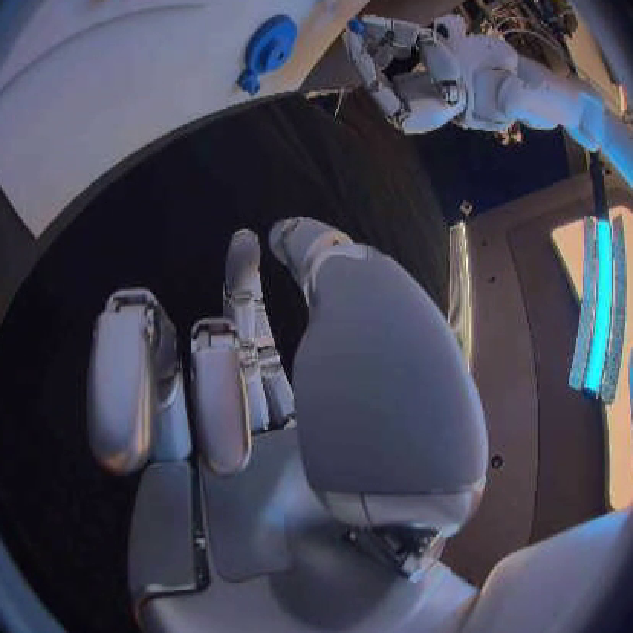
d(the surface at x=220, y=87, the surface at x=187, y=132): 5.2 centimeters
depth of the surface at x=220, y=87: 14.5 centimeters
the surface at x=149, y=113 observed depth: 9.8 centimeters
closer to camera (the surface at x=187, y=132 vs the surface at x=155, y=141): The surface at x=155, y=141
